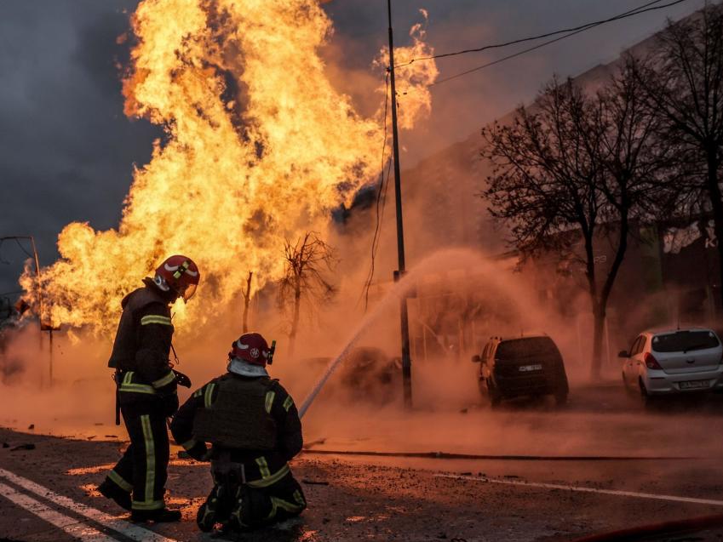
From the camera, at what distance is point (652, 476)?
6940 millimetres

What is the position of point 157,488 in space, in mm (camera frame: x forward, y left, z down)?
(5249, 1601, 1714)

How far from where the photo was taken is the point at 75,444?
1204cm

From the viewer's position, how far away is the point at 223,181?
25.1 metres

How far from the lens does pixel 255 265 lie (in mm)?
31834

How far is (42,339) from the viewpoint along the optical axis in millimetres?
40672

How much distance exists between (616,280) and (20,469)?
26102 millimetres

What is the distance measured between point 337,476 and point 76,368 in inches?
1513

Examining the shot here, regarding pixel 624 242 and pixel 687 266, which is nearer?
pixel 624 242

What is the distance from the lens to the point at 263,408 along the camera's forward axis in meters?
5.01

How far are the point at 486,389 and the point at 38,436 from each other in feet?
34.0

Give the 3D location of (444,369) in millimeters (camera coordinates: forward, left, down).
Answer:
(28974, -3568, 4243)

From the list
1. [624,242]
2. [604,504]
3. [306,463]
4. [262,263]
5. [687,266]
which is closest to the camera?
[604,504]

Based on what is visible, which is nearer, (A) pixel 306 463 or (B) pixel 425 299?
(A) pixel 306 463

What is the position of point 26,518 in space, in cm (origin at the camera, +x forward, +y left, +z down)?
(549, 276, 204)

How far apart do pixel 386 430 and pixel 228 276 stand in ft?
63.1

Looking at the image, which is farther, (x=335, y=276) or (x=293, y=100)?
(x=335, y=276)

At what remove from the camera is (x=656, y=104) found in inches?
780

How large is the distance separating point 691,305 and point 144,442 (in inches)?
1026

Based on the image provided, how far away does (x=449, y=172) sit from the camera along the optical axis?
58237 millimetres

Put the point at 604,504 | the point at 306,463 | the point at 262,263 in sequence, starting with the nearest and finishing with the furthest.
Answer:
1. the point at 604,504
2. the point at 306,463
3. the point at 262,263

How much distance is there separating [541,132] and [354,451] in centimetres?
1629

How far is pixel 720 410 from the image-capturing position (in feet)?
42.6
